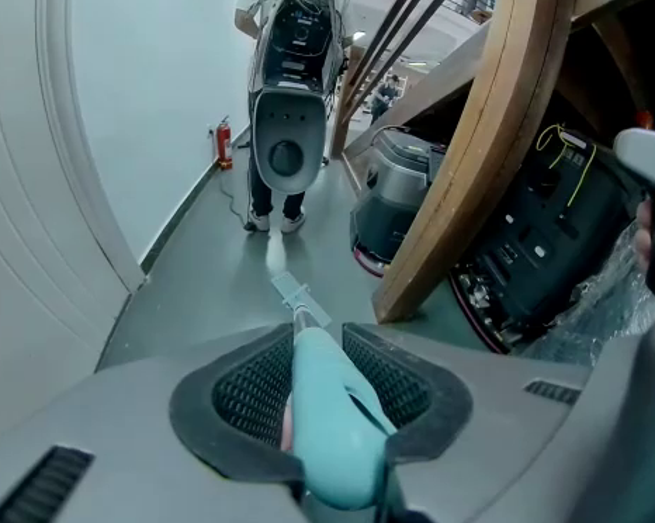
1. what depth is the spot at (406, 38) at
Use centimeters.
82.6 centimeters
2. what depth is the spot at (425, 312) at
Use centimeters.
126.6 centimeters
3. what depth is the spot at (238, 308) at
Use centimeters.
107.7 centimeters
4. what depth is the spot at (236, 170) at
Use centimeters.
204.4 centimeters
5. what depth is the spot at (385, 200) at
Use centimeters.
108.5 centimeters
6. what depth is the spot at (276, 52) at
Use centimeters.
62.9 centimeters
